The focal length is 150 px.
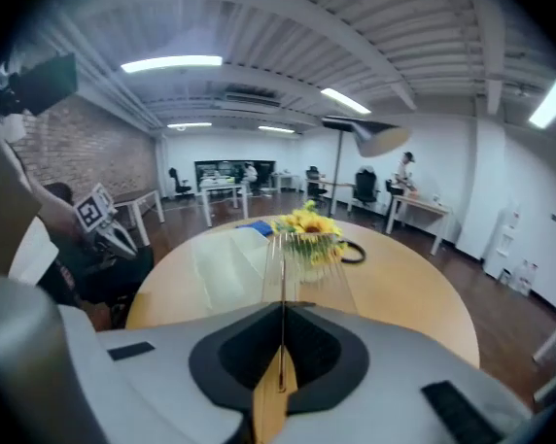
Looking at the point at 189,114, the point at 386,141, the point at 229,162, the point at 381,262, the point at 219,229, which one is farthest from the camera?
the point at 229,162

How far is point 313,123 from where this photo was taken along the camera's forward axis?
4.399 meters

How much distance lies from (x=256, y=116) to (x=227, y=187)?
11.380ft

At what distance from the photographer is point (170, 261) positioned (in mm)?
400

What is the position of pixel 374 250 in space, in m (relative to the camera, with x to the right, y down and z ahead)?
(0.374, 0.106, 0.497)

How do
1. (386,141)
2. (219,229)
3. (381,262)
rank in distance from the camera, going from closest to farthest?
(386,141) → (381,262) → (219,229)

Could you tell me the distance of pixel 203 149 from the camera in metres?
4.727

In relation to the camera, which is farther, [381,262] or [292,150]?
[292,150]

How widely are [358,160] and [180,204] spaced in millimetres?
5160

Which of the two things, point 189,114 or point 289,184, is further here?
point 289,184

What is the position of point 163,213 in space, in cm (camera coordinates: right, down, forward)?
(-294.5, -25.4, 326.4)

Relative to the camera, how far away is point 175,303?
10.29 inches

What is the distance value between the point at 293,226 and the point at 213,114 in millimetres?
5374

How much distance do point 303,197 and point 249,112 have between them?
327.0 cm

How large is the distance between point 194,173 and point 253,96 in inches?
131.21

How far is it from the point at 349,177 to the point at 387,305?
13.401 feet

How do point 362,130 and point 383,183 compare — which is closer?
point 362,130

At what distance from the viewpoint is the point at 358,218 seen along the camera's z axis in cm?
307.4

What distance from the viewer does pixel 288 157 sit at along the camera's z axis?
5.883 metres

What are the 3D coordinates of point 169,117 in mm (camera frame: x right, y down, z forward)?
(-3324, -3248, 3400)

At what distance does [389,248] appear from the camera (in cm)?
50.8

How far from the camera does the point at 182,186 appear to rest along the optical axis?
463.2 centimetres

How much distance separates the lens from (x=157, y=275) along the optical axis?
336mm
